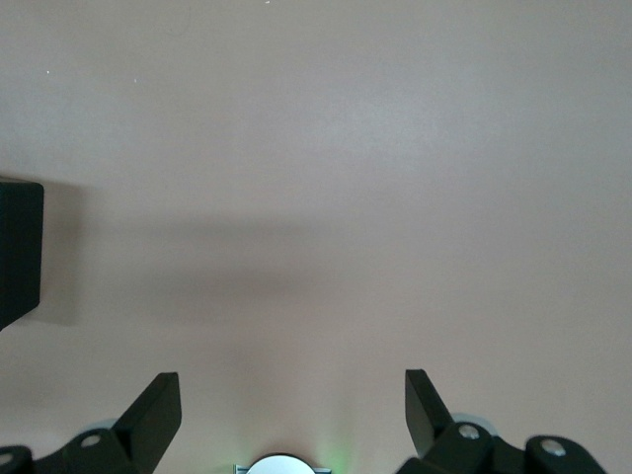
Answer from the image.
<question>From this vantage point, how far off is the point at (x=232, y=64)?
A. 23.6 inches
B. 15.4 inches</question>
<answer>A. 23.6 inches</answer>
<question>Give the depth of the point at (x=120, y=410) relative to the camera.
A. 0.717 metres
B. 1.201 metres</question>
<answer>A. 0.717 metres</answer>
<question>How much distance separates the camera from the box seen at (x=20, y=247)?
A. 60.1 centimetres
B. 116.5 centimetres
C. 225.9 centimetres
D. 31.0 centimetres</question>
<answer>A. 60.1 centimetres</answer>
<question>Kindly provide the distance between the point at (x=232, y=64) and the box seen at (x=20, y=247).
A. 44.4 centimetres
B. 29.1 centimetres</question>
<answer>A. 44.4 centimetres</answer>
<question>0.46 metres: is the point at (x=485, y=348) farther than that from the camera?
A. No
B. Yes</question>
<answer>B. Yes</answer>
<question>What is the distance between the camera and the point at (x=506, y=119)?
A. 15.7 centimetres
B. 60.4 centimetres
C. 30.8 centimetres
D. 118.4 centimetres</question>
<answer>B. 60.4 centimetres</answer>
